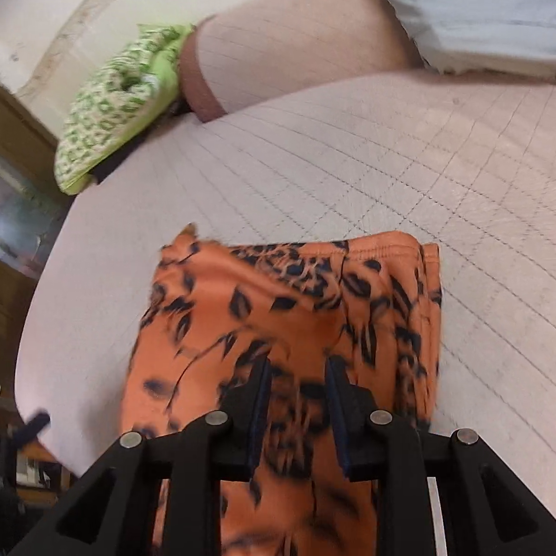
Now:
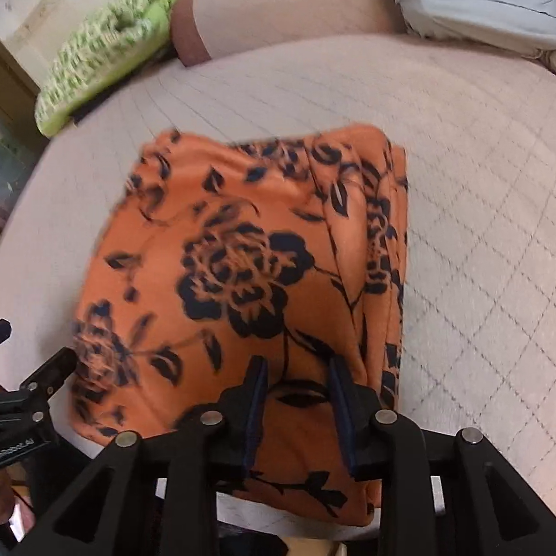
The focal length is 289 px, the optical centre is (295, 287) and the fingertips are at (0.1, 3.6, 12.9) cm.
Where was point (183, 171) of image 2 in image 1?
[207, 285]
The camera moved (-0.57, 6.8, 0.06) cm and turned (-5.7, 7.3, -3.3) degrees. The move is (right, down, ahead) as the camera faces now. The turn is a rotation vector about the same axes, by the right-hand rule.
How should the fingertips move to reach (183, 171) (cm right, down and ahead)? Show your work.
Same point in image 1: (207, 285)
Lens distortion: too large to triangulate
Depth ~ 21.4 cm
Right of the camera ~ -9.3 cm
Down from the camera ~ -9.7 cm
From the fingertips = (right, down, depth) - fingertips = (-9.3, -9.7, 21.4) - (0.1, 3.6, 12.9) = (-9.4, -13.3, 8.5) cm
Is that point where the fingertips would close? no
